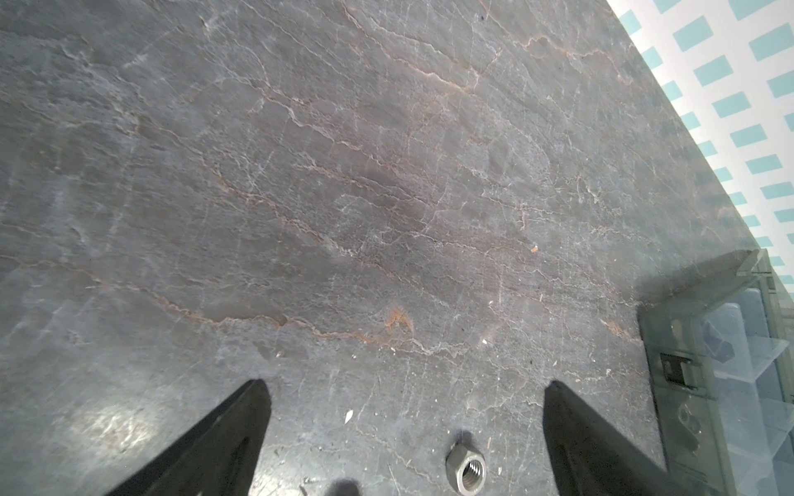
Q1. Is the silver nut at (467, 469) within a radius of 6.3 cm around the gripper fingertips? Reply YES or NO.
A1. NO.

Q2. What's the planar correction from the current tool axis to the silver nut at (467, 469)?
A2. 4.6 cm right, then 12.8 cm down.

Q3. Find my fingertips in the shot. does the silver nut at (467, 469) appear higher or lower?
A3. Lower.

